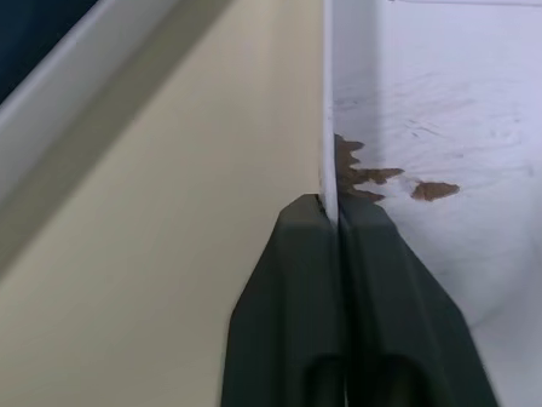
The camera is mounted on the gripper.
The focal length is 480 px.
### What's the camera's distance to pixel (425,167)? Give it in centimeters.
10.4 centimeters

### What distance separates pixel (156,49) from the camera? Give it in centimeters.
11.7 centimeters

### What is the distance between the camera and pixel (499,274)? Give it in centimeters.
10.1 centimeters

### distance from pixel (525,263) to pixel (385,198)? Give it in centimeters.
3.3 centimeters

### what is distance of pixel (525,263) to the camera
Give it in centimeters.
10.1 centimeters

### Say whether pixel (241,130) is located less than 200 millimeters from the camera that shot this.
Yes

